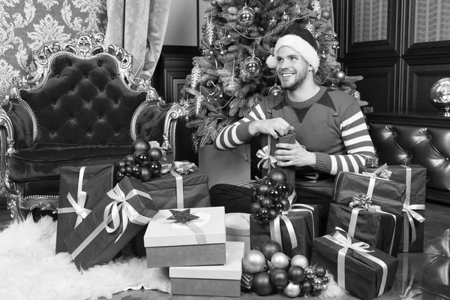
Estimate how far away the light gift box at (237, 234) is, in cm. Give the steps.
Edges: (244, 213), (245, 251)
Actual size ≈ 18.7 cm
Size in the image = √((245 - 244)² + (251 - 213)²) = 38 px
Focal length ≈ 480 px
Depth = focal length × actual size / size in the image = 480 × 18.7 / 38 = 236.2 cm
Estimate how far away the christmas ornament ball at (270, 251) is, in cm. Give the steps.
Edges: (262, 254), (278, 243)
Actual size ≈ 8.1 cm
Size in the image = √((278 - 262)² + (254 - 243)²) = 19 px
Depth = focal length × actual size / size in the image = 480 × 8.1 / 19 = 204.6 cm
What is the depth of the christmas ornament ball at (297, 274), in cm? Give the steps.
Edges: (296, 265), (296, 283)
Actual size ≈ 7.3 cm
Size in the image = 283 - 265 = 18 px
Depth = focal length × actual size / size in the image = 480 × 7.3 / 18 = 194.7 cm
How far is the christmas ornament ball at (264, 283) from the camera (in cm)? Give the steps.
Edges: (263, 271), (263, 295)
Actual size ≈ 9.9 cm
Size in the image = 295 - 271 = 24 px
Depth = focal length × actual size / size in the image = 480 × 9.9 / 24 = 198.0 cm
